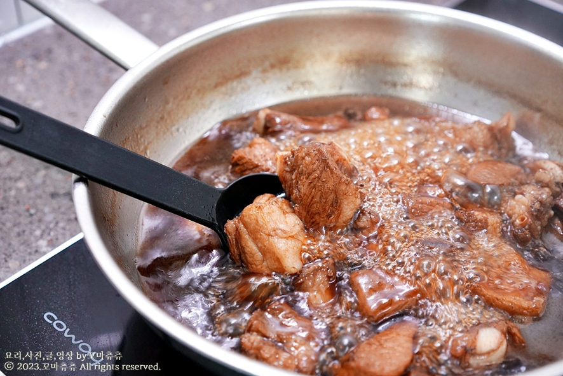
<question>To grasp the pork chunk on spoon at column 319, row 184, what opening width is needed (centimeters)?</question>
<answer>3</answer>
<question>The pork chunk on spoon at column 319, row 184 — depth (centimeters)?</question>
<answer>37</answer>
